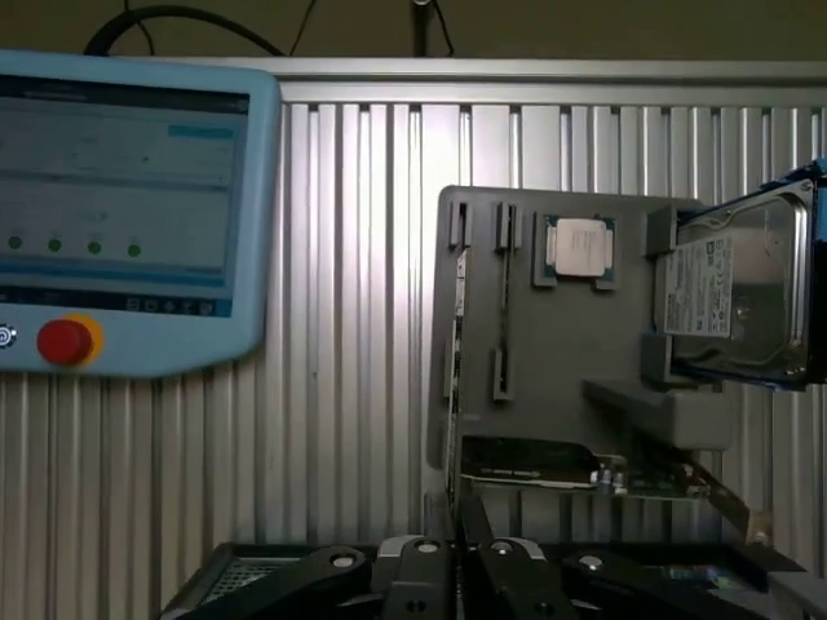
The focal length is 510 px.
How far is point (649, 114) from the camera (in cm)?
40.2
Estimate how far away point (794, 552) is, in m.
0.40
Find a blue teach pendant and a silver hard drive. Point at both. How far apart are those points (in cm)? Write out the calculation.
Blue teach pendant: at (123, 207), depth ≈ 36.5 cm
Silver hard drive: at (737, 297), depth ≈ 28.7 cm
Offset in the image plane ≈ 40.0 cm
Depth offset = 36.5 − 28.7 = 7.8 cm
Straight-line distance = √(offset in the image plane² + depth offset²) = √(40.0² + 7.8²) = 40.8 cm
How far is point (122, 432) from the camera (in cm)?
39.3
